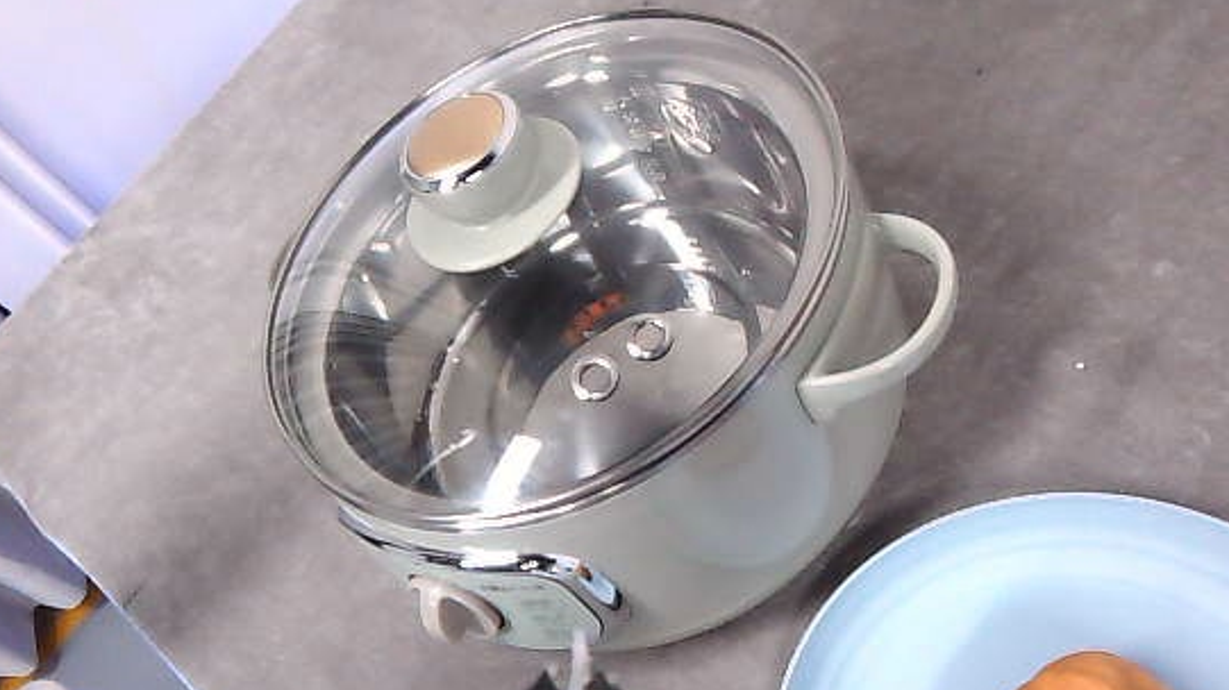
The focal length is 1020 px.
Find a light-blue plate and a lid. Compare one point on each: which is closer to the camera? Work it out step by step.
Light-blue plate: at (1002, 588), depth ≈ 38.6 cm
Lid: at (569, 255), depth ≈ 48.7 cm
Compare the depths: 38.6 < 48.7
Closer: light-blue plate
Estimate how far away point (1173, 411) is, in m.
0.401
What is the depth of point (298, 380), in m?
0.413
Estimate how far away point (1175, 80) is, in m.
0.470
